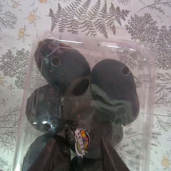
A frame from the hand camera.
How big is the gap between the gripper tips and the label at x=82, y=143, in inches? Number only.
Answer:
0.2
